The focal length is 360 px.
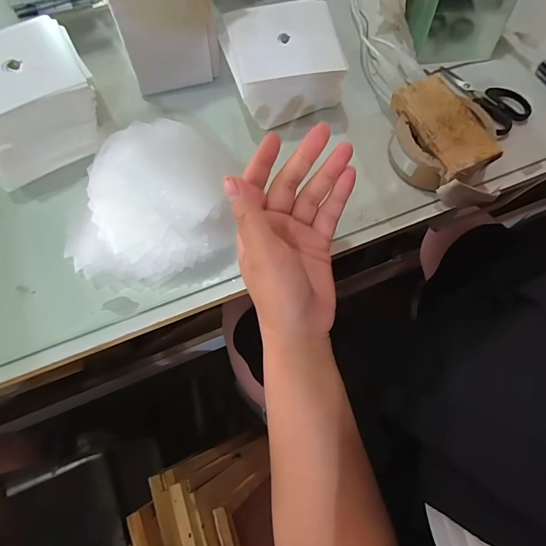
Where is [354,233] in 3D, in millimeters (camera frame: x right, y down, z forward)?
(83, -39, 358)

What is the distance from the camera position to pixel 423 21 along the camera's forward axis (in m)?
0.45

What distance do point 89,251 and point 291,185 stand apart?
0.20 m

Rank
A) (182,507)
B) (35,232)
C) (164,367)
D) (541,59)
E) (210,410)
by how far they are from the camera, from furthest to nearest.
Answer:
(210,410) > (164,367) > (182,507) > (541,59) > (35,232)

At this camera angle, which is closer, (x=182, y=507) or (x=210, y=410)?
(x=182, y=507)

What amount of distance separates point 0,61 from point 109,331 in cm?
25.3

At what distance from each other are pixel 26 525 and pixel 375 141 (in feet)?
2.23

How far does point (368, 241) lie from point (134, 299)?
233mm

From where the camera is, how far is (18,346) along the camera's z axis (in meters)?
0.32

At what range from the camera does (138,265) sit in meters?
0.32

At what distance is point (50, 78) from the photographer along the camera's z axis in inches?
12.46

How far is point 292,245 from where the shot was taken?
27.6 centimetres

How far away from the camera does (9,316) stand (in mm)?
326

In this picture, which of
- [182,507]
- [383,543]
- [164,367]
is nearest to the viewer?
[383,543]

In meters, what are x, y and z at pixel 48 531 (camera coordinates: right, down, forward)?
(-0.318, 0.365, 0.500)

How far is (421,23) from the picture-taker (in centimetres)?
45.2

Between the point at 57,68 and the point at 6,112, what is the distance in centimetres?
6.0

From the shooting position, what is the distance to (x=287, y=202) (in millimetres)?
274

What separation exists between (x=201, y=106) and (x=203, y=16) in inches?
3.35

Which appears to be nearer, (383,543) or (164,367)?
(383,543)

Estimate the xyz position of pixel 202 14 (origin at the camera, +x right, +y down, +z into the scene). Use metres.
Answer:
(-0.069, -0.250, 0.350)

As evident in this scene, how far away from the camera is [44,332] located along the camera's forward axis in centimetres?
32.0
